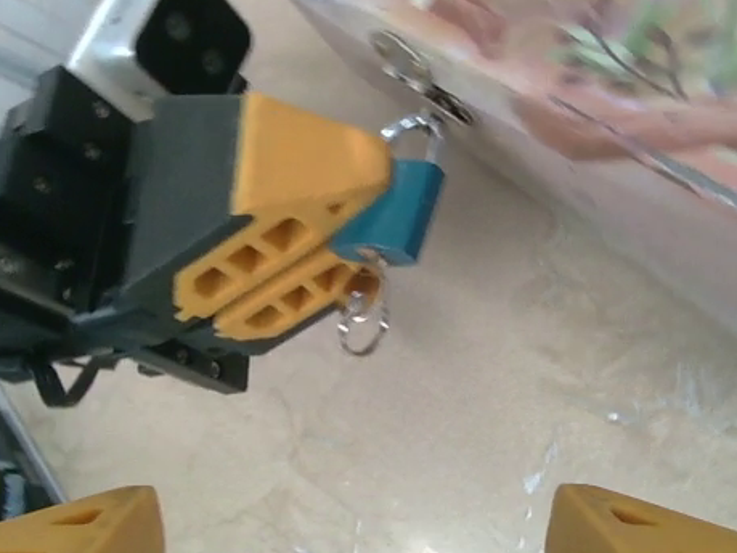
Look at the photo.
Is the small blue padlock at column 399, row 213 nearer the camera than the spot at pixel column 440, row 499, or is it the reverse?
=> I'd say the small blue padlock at column 399, row 213.
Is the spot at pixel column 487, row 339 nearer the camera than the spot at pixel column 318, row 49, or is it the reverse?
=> I'd say the spot at pixel column 487, row 339.
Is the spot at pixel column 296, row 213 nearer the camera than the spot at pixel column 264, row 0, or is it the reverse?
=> I'd say the spot at pixel column 296, row 213.
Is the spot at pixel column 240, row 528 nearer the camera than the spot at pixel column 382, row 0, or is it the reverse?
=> I'd say the spot at pixel column 382, row 0.
